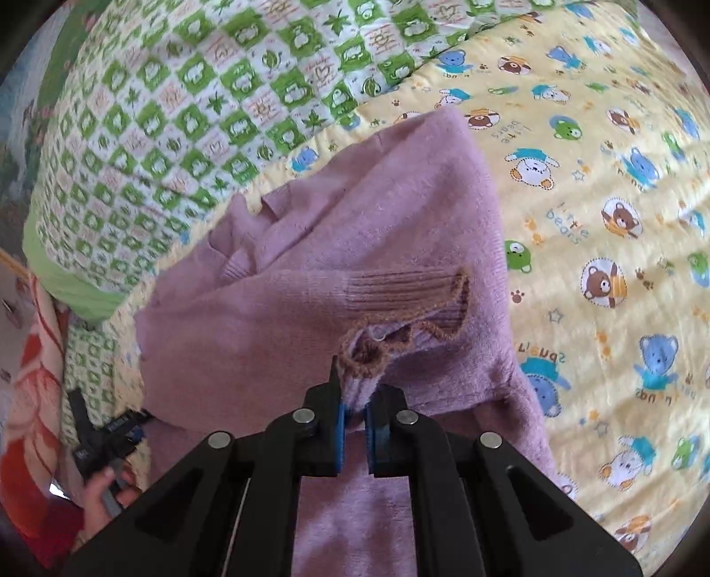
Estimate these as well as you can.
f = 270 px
Can you tell if the spot at pixel column 560, row 341 is closer to the camera than the green checked quilt at column 187, row 116? Return JSON. Answer: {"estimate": true}
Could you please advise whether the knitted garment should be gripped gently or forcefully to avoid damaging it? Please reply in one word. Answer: Gently
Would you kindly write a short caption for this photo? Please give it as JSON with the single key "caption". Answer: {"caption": "A black gripper holds the cuff of a knitted garment on a bed with cartoon-print bedding."}
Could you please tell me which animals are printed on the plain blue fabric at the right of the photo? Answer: The fabric at the right is actually pale yellow rather than blue, and it is printed with cartoon bears among other figures.
depth of the spot at pixel column 313, row 264
(in centimetres) Return JSON. Answer: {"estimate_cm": 17.2}
What is the Euclidean distance between the spot at pixel column 565, row 144 and the spot at pixel column 313, row 264? (in centimetres) Return JSON. Answer: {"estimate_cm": 19.9}
